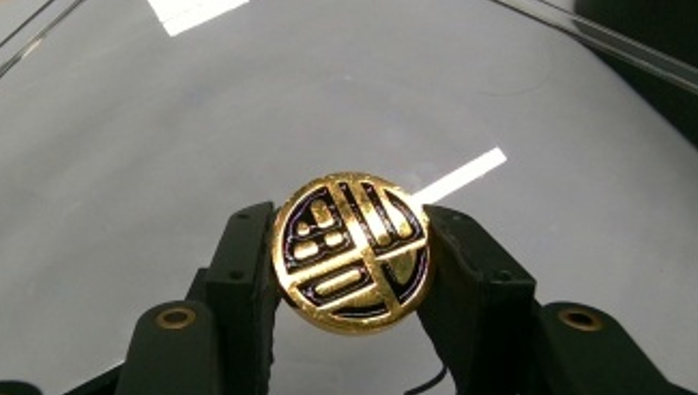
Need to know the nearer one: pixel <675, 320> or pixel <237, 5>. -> pixel <675, 320>
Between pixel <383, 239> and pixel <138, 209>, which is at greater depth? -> pixel <138, 209>
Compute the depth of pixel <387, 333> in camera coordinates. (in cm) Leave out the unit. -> 15.9
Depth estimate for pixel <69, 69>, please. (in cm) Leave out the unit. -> 19.0
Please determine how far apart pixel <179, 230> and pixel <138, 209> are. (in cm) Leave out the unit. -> 1.8
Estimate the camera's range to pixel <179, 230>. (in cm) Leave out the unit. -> 16.6
